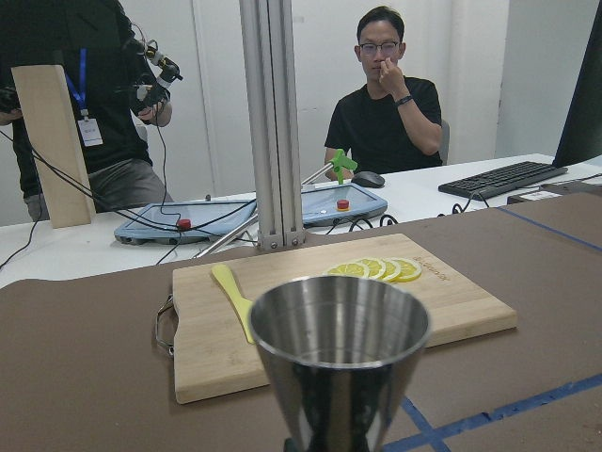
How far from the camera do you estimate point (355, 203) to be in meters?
1.087

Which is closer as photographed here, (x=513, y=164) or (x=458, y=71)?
(x=513, y=164)

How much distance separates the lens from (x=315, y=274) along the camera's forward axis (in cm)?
53.3

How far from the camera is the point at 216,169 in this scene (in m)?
2.542

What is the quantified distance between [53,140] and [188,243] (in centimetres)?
45.0

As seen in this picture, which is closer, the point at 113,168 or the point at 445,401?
the point at 445,401

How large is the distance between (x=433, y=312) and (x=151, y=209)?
87.7 cm

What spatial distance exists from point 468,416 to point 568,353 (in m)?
0.135

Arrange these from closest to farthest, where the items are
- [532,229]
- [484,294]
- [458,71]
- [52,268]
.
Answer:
[484,294]
[532,229]
[52,268]
[458,71]

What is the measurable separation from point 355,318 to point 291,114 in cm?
48.3

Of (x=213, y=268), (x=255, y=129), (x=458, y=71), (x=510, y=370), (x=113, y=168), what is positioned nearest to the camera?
(x=510, y=370)

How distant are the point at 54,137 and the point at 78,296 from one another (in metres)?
0.688

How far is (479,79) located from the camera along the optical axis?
7.634 ft

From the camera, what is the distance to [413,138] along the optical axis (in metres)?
1.726

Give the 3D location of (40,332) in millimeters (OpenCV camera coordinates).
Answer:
(-283, 113, 473)

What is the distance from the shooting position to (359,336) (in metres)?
0.144

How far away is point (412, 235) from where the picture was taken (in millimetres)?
681

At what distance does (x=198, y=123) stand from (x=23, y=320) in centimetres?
206.3

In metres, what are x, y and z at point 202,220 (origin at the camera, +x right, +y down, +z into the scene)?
(-0.233, -0.018, 1.032)

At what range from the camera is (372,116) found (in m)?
1.832

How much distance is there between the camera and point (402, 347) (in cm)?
13.3

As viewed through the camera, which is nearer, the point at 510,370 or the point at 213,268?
the point at 510,370

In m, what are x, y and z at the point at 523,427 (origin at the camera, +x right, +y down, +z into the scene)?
(0.163, 0.146, 0.319)
